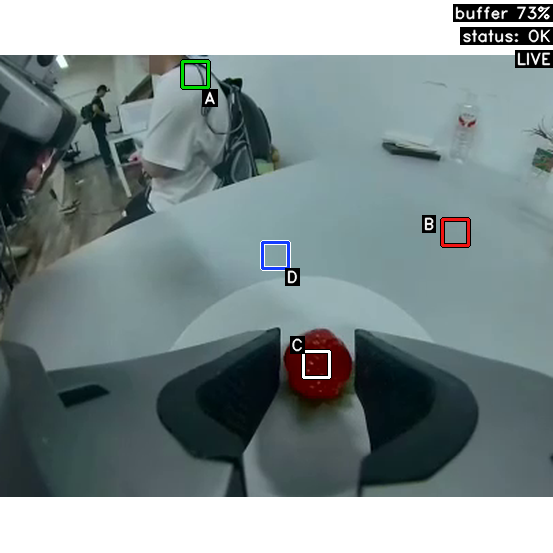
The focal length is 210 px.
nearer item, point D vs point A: Point D
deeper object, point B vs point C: Point B
